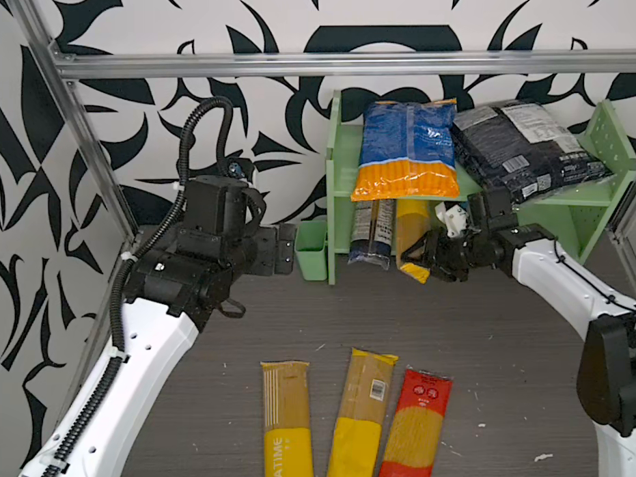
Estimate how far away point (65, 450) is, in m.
0.41
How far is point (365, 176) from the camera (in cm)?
88.4
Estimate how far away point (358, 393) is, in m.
0.94
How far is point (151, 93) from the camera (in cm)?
100.9
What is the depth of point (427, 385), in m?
0.94
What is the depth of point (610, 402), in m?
0.57
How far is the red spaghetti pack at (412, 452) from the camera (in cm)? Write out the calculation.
Actual size ≈ 8.8 cm
Edges: (386, 445), (437, 458)
Size in pixels = √((437 - 386)² + (458 - 445)²) = 53 px
Focal length ≈ 520 px
Distance = focal length · actual size / size in pixels = 520 · 8.8 / 53 = 86.3 cm
